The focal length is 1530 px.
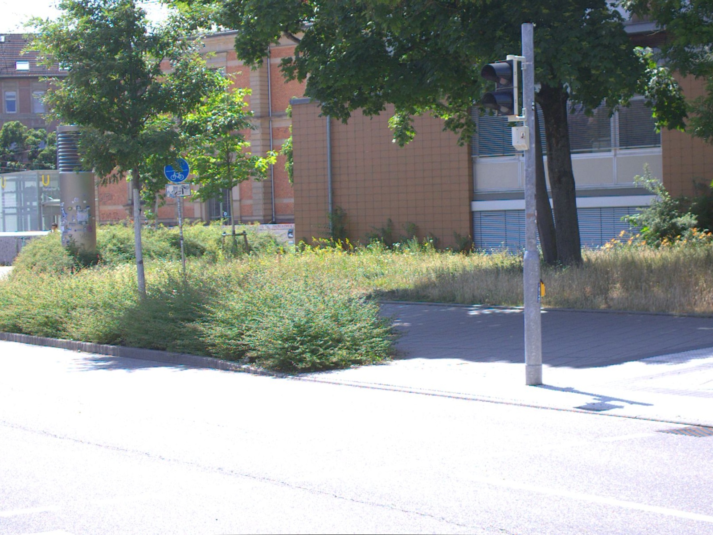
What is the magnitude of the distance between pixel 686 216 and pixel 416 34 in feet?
46.0

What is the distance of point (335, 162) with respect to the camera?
44831mm

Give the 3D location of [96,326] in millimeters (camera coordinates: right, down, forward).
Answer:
(-3748, 840, 21995)

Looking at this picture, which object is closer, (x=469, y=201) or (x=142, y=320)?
(x=142, y=320)

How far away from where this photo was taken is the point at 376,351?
17709mm

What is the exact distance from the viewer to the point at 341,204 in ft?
147

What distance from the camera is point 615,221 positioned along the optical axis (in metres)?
39.2

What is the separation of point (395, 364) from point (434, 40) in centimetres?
1112

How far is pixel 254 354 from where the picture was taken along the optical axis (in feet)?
59.8

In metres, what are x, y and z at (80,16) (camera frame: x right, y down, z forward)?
(-3.68, -3.33, 20.35)

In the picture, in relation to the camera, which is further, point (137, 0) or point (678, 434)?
point (137, 0)

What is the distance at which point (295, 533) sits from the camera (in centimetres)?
809

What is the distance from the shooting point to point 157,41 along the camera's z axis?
21712 millimetres

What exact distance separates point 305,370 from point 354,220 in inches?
1069

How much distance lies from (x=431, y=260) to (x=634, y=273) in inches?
377

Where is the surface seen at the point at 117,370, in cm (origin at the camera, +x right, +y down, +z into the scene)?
(-288, 123, 1842)

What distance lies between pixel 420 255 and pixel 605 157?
6404 millimetres

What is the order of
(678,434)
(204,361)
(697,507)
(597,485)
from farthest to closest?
1. (204,361)
2. (678,434)
3. (597,485)
4. (697,507)

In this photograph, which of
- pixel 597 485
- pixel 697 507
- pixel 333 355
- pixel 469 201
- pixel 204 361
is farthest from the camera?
pixel 469 201

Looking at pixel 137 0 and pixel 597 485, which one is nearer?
pixel 597 485

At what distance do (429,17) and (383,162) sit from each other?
63.7ft

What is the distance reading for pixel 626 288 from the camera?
24.3 m

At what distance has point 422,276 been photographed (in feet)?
96.5
